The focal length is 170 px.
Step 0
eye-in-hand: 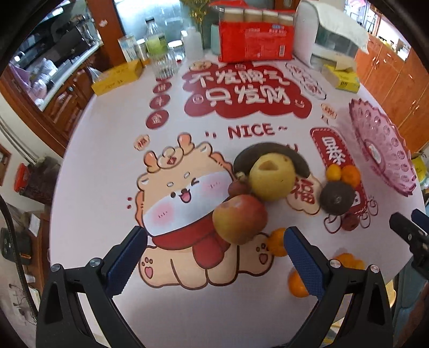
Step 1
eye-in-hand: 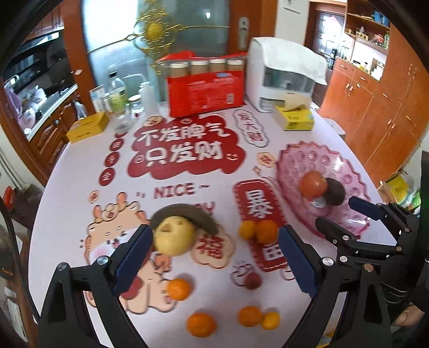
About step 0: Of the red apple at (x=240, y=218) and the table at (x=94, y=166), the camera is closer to the red apple.
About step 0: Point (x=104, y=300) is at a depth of 4.2 cm.
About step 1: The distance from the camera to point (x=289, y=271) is 25.5 cm.
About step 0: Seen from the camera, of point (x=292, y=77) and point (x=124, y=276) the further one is point (x=292, y=77).
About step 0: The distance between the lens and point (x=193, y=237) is 23.1 cm.
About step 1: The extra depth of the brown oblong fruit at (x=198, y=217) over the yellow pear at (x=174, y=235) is 5.4 cm.
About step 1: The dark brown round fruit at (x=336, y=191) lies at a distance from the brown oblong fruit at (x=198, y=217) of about 31.6 cm.
